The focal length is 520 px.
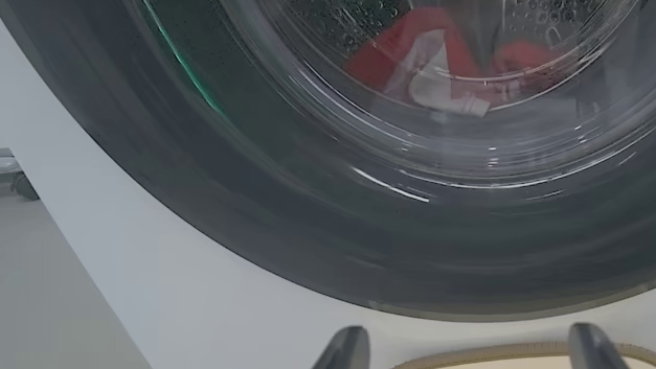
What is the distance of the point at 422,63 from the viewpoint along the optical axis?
368mm

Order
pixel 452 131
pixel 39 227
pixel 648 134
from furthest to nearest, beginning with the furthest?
pixel 39 227, pixel 452 131, pixel 648 134

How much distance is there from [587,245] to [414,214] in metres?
0.107

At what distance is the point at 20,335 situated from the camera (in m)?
0.729

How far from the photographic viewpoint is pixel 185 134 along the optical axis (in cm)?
29.1

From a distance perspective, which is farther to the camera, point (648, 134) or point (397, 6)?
point (397, 6)

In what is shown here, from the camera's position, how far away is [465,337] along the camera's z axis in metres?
0.380

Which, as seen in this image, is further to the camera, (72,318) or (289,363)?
(72,318)

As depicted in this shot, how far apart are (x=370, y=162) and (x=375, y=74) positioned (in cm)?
7.8

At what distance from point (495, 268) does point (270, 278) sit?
0.156 meters

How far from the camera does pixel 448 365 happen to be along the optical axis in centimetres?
38.2

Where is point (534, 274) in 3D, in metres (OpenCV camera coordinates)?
(0.125, 0.056, 0.295)

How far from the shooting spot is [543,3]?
32.6 cm

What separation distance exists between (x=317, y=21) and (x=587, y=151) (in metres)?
0.185

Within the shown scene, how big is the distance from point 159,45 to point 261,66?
0.050m

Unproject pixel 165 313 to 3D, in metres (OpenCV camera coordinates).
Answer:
(-0.114, 0.095, 0.395)

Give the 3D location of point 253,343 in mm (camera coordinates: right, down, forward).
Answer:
(-56, 124, 404)

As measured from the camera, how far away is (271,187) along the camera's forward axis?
300 mm

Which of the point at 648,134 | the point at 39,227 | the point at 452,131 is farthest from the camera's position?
the point at 39,227

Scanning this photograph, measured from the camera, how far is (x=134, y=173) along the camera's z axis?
0.992 ft

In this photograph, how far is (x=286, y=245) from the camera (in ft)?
1.023

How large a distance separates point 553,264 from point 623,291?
0.059 meters

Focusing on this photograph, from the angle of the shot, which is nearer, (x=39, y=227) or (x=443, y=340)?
(x=443, y=340)
